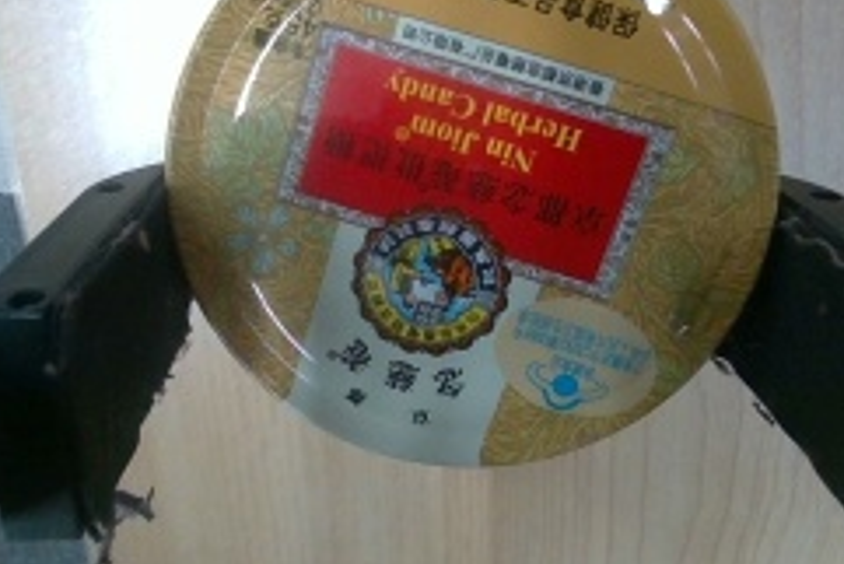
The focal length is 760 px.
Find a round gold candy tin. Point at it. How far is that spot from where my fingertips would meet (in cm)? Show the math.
Where the fingertips would meet: at (437, 222), depth ~ 11.2 cm
Round gold candy tin: at (474, 138), depth ~ 8.1 cm
Forward = object depth - fingertip depth = 8.1 - 11.2 = -3.1 cm
Right of the fingertips ~ 0.2 cm
Down from the fingertips ~ -1.1 cm
Distance = sqrt(forward**2 + right**2 + down**2) = sqrt((-3.1)**2 + 0.2**2 + (-1.1)**2) = 3.3 cm
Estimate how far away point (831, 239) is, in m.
0.080
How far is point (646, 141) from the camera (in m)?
0.080
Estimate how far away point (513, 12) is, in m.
0.078
